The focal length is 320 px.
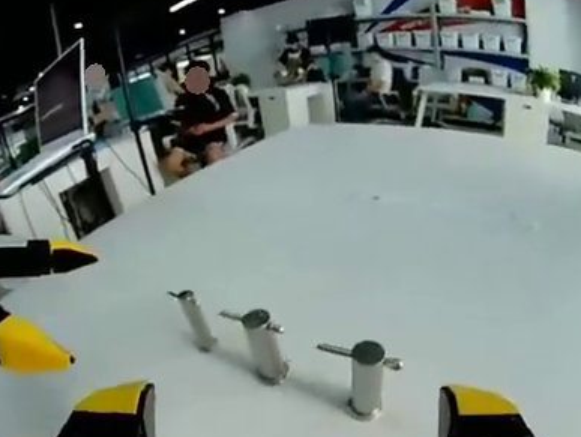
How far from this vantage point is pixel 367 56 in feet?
15.59

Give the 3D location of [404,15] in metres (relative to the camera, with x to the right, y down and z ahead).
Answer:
(1.817, -3.276, 4.119)

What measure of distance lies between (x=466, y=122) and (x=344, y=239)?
4.43m

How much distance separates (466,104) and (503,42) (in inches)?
49.21

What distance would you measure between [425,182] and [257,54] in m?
5.71

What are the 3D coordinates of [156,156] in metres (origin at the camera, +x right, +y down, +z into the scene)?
(-0.984, -0.474, 2.201)

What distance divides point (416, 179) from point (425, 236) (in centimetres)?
20.9

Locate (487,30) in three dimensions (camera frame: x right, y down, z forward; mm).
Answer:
(2898, -2859, 3454)

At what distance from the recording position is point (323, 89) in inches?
147.52

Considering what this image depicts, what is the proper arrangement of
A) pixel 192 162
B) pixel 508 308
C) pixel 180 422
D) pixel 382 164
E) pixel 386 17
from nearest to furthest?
pixel 180 422 < pixel 508 308 < pixel 382 164 < pixel 192 162 < pixel 386 17

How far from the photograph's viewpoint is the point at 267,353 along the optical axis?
0.21 meters

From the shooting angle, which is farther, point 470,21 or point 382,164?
point 470,21

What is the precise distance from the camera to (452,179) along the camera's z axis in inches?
21.19

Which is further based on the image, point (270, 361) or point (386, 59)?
point (386, 59)

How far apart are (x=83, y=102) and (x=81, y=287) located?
44.9 centimetres

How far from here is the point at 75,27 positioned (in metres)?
3.17

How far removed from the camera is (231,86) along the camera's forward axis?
3.69 meters

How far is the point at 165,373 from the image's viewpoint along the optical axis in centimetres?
24.0

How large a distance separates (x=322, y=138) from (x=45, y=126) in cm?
82.8

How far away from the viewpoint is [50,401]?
203mm

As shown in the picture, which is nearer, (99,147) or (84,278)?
(84,278)

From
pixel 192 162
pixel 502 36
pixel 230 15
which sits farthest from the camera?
pixel 230 15

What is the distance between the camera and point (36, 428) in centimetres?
17.2
